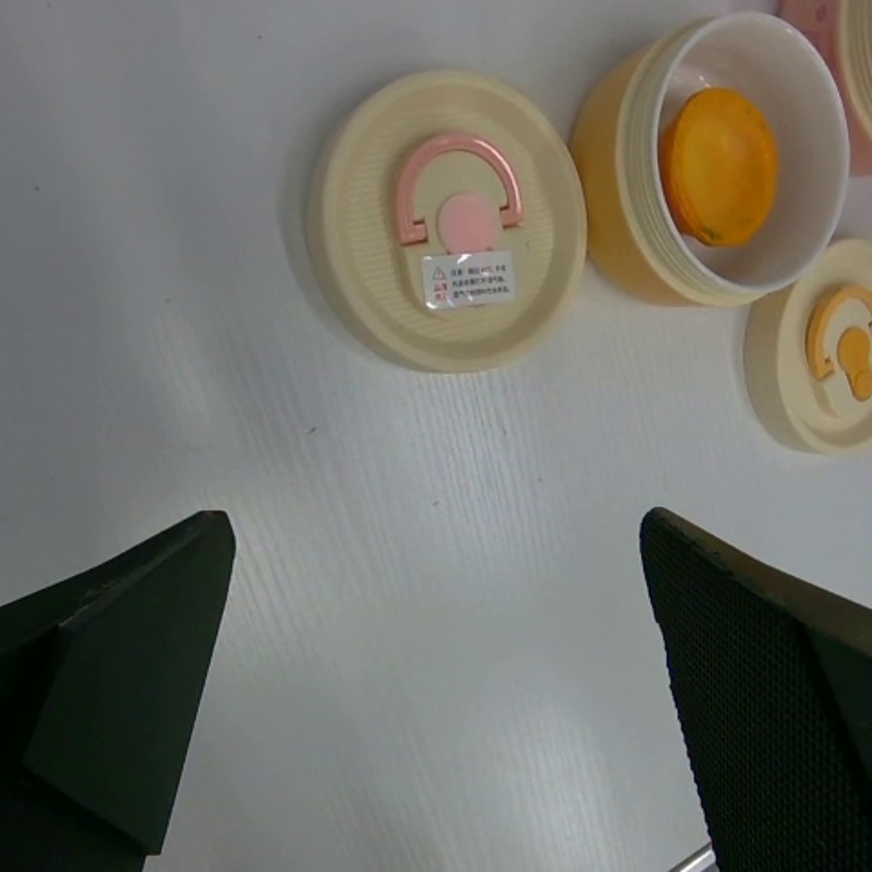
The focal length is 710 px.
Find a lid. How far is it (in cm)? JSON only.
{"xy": [445, 222], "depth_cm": 27.2}
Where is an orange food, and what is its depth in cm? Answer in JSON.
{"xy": [716, 153], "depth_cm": 29.6}
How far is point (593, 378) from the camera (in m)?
0.33
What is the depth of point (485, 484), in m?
0.31
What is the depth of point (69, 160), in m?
0.23
